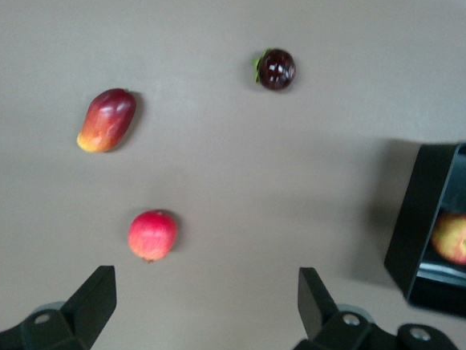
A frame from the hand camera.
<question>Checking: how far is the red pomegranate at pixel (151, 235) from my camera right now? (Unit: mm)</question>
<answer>491 millimetres</answer>
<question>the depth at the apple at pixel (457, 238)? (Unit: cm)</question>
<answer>45.1 centimetres</answer>
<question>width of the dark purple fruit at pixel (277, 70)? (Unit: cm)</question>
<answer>5.8 centimetres</answer>
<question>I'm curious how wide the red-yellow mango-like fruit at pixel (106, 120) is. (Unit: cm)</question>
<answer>6.6 centimetres</answer>
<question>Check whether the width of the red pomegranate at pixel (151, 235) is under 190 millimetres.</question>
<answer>Yes</answer>
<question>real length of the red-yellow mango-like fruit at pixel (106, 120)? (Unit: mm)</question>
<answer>110 millimetres</answer>
